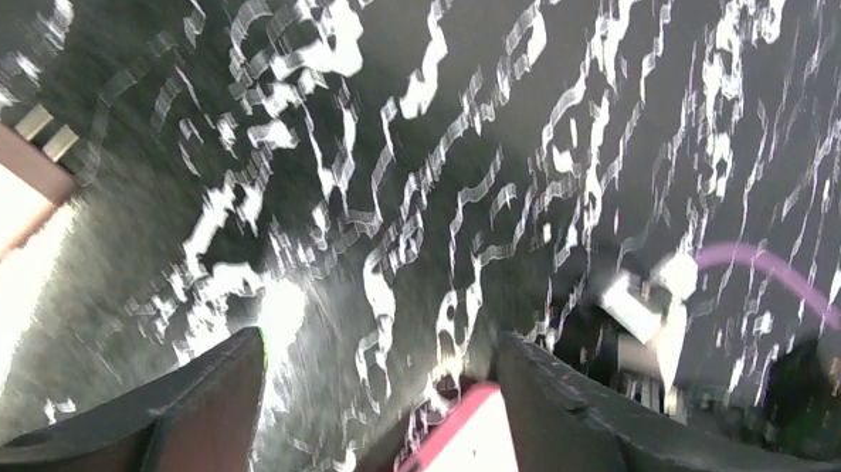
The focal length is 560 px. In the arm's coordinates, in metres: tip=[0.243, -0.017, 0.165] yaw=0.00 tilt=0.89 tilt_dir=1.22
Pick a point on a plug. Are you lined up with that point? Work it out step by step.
Plug: pixel (0, 184)
Where the gripper would land, going straight down: (268, 297)
Offset right in the picture ≈ -0.112 m
Offset up in the picture ≈ 0.049 m
Picture right, in the arm's axes = (cos(yaw), sin(yaw)) = (cos(0.00), sin(0.00)) = (1.000, 0.000)
Picture up, in the arm's axes = (-sin(yaw), cos(yaw)) = (0.000, 1.000)
Move = offset right · picture right + offset up · picture up = -0.112 · (1.000, 0.000) + 0.049 · (0.000, 1.000) = (-0.112, 0.049) m
New position = tip + move = (0.243, -0.017) + (-0.112, 0.049) = (0.131, 0.032) m
Length of the move = √((-0.112)² + 0.049²) = 0.122 m
Lined up (within 0.02 m)? 0.122 ≥ 0.02, so no
